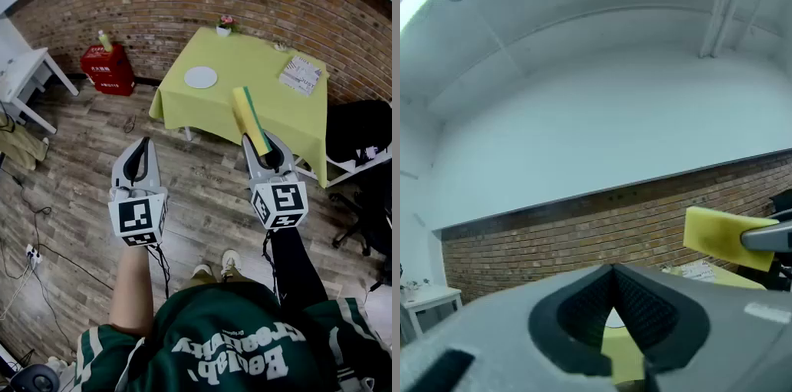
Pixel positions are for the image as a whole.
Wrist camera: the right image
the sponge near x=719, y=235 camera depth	18cm.
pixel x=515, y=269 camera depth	116cm.
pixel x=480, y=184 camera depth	124cm.
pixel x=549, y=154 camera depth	114cm.
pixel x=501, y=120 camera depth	134cm.
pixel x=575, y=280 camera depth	9cm.
